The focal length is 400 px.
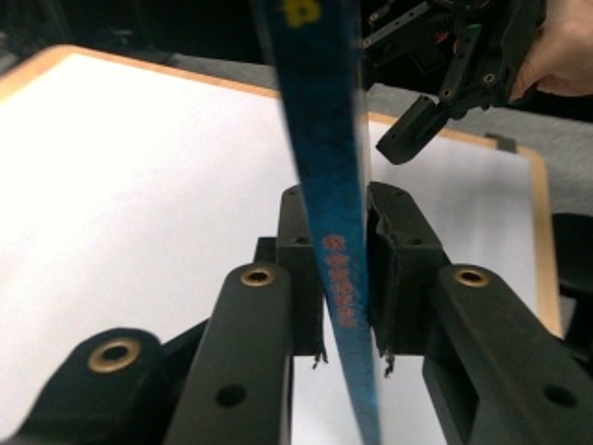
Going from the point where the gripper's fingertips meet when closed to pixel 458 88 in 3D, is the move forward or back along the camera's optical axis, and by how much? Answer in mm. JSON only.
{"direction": "forward", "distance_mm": 104}

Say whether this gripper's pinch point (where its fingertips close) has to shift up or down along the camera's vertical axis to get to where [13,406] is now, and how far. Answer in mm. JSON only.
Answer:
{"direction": "down", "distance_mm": 92}

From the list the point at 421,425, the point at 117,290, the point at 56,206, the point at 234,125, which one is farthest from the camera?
the point at 234,125

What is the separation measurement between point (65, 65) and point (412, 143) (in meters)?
0.416

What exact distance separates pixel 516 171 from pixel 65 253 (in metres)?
0.377

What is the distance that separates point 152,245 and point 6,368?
108 mm

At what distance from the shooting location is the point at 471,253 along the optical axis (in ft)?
0.964

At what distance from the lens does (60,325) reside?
255 millimetres

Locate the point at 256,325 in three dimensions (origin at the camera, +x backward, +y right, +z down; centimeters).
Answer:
(-6.4, -0.6, 1.6)

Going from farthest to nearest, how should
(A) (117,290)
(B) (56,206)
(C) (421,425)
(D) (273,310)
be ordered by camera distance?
(B) (56,206) > (A) (117,290) > (C) (421,425) > (D) (273,310)

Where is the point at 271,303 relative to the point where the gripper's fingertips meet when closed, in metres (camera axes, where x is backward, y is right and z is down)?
(0.043, -0.020, 0.006)

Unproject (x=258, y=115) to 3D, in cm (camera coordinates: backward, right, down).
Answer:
(-40.1, -3.7, -10.6)

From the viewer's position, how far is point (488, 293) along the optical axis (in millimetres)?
69

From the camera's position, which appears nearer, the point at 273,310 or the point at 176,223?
the point at 273,310

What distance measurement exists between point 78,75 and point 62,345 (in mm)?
322

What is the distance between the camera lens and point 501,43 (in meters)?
0.206

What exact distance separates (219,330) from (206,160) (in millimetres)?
309

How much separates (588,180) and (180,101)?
5.770ft

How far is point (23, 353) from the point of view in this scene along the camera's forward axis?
0.244m

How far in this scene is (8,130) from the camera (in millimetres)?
384

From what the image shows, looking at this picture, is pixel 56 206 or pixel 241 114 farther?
pixel 241 114

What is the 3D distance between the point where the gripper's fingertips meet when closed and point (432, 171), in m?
0.268

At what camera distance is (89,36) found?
150.3cm

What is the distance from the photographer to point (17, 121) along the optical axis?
15.49 inches

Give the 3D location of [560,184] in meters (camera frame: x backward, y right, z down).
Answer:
(-1.562, 1.068, -0.154)

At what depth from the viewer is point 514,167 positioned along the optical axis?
0.363m

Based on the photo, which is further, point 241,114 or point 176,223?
point 241,114
